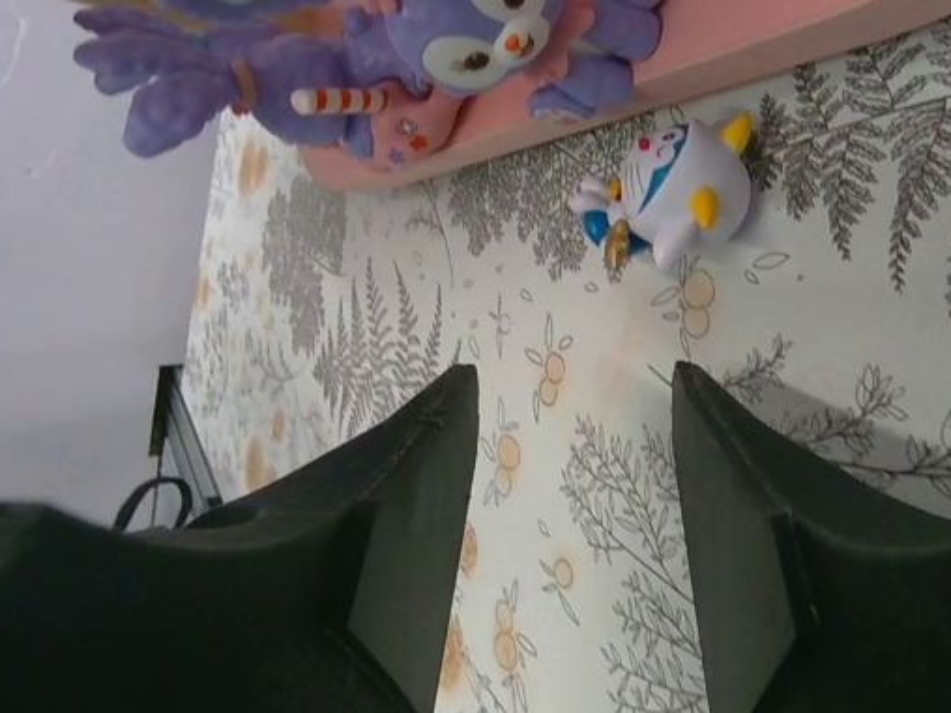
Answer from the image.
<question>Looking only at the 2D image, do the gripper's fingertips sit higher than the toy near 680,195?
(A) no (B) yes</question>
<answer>(A) no</answer>
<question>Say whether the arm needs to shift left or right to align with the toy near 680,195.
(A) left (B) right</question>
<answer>(B) right</answer>
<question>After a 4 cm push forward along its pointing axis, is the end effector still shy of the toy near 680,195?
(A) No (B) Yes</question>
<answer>(A) No</answer>
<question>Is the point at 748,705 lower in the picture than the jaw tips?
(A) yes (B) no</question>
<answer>(A) yes</answer>
